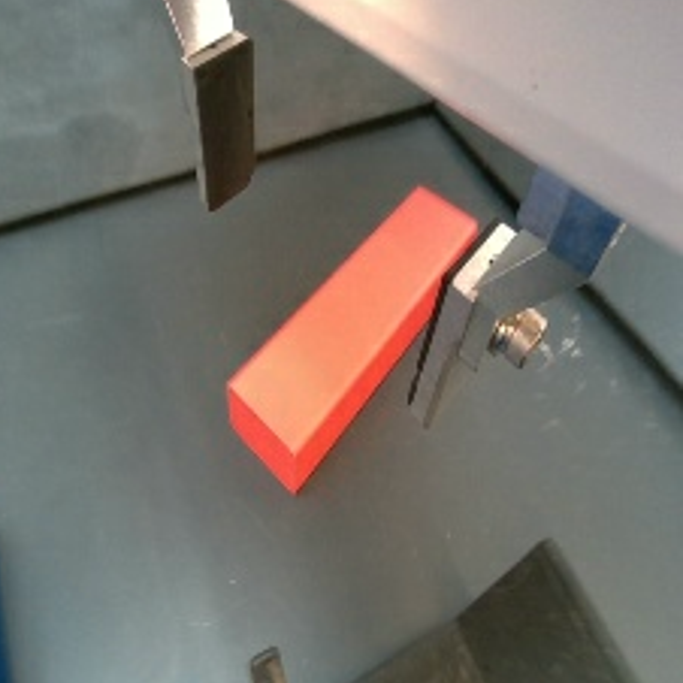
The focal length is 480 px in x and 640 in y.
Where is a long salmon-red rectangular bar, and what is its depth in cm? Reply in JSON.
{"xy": [303, 388], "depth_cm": 20.2}
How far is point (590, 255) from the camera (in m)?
0.087
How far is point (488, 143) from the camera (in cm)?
32.1
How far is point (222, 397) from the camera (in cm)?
23.2
